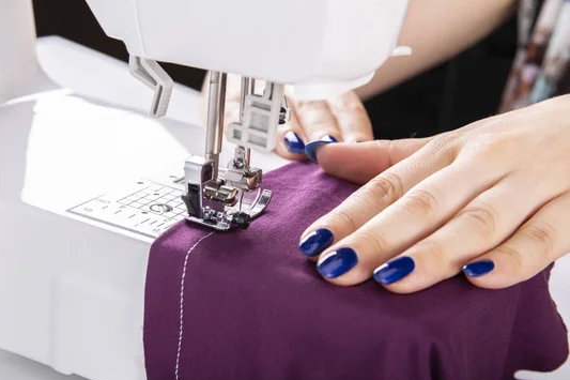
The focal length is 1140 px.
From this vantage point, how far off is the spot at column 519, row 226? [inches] 18.4 in.
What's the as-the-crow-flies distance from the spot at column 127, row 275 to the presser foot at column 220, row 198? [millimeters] 49 mm.
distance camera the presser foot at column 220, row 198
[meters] 0.462 m.
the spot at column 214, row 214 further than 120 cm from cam No.
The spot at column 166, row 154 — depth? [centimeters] 55.1 cm.
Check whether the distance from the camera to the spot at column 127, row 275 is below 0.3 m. No.
